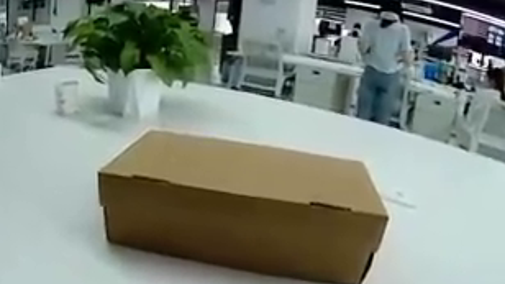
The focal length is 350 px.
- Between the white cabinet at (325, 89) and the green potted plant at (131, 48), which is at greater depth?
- The white cabinet
